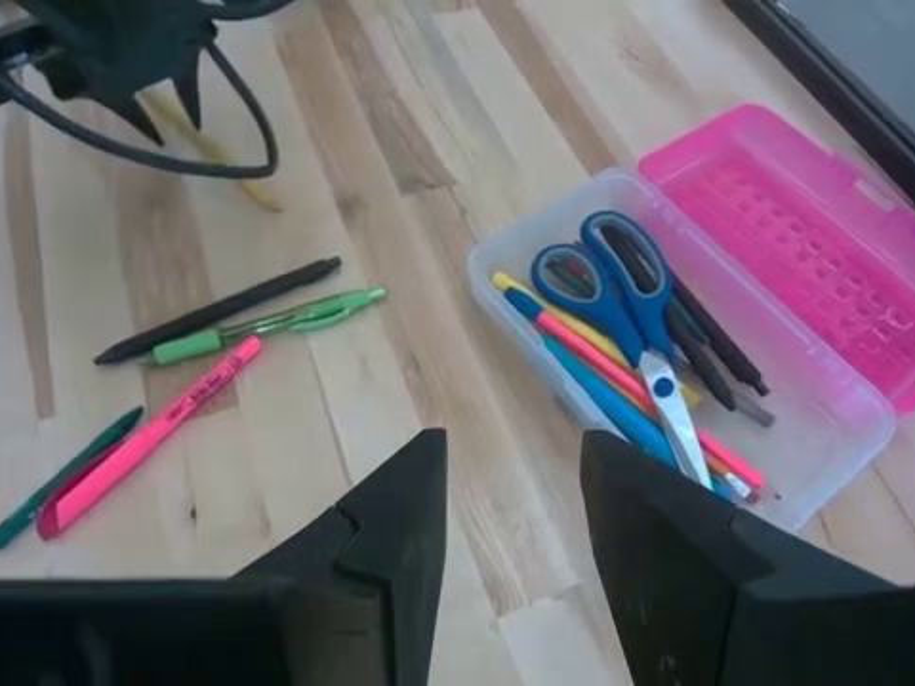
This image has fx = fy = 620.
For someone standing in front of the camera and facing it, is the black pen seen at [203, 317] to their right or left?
Right.
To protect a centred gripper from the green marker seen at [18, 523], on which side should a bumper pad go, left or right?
Left.
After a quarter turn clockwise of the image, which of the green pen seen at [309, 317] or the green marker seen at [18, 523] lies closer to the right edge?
The green pen.
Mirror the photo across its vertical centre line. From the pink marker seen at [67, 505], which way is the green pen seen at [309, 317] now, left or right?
Left.
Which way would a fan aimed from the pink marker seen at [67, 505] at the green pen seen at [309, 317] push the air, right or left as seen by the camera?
Right.
